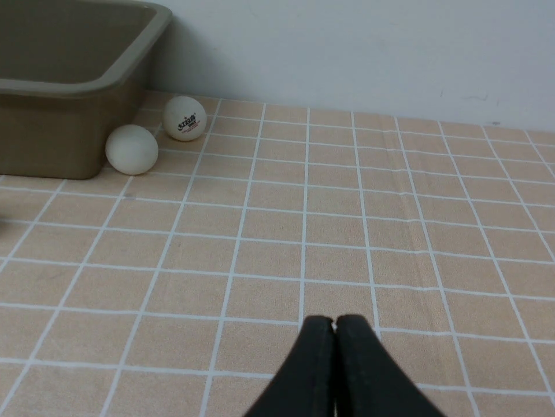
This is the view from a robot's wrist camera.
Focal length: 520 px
[request] Which is more close to camera, the spot at (433, 137) or the spot at (511, 271)?
Options: the spot at (433, 137) | the spot at (511, 271)
[reply] the spot at (511, 271)
[request] I need to know which is nearer the camera, the spot at (500, 392) or the spot at (545, 324).
Options: the spot at (545, 324) | the spot at (500, 392)
[reply] the spot at (500, 392)
[request] I'd like the distance from the camera to the spot at (159, 160).
Options: 72.5 cm | 46.9 cm | 30.3 cm
[reply] 46.9 cm
